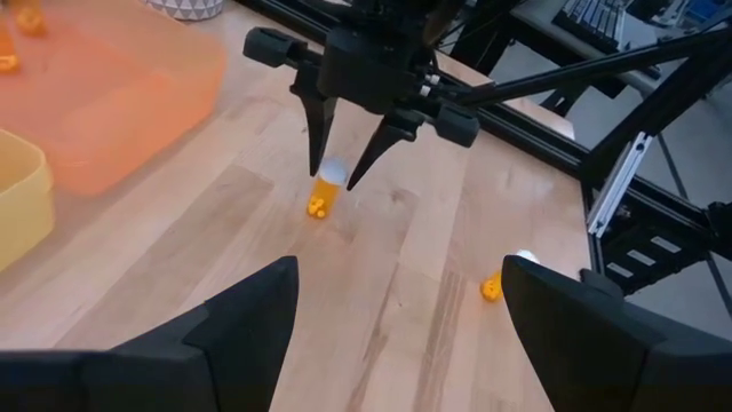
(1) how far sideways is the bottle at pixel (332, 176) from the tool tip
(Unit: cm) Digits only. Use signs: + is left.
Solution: 4.2
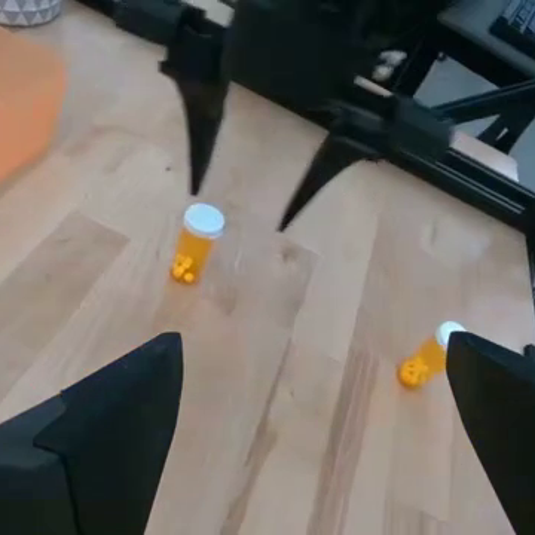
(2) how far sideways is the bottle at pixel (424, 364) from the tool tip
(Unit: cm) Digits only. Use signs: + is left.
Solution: -10.1
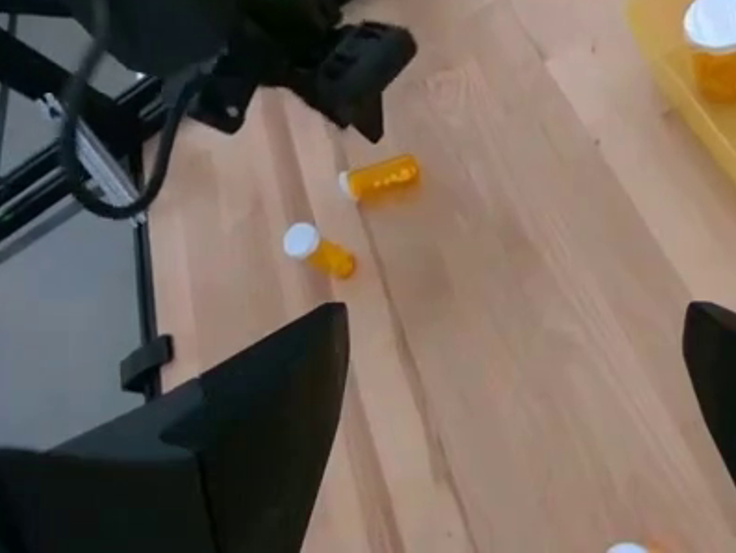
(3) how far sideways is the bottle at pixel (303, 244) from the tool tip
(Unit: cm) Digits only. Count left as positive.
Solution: 12.2
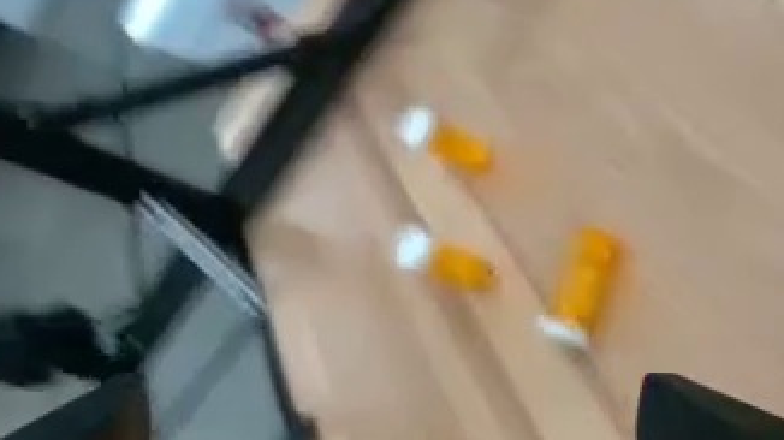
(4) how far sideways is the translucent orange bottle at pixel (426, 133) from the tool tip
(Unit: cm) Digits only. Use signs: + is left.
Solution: -5.9
